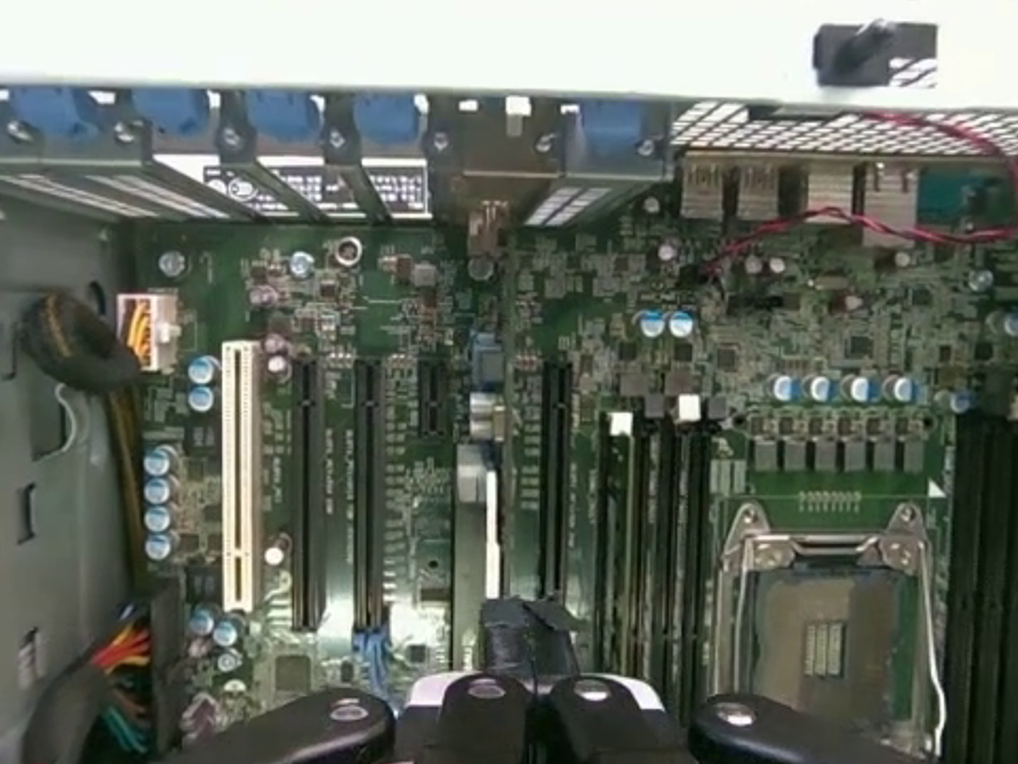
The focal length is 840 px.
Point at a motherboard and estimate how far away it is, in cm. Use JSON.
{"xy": [413, 420], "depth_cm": 27.1}
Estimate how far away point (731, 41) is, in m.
0.123
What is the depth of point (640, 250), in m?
0.272
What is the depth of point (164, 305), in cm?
25.0
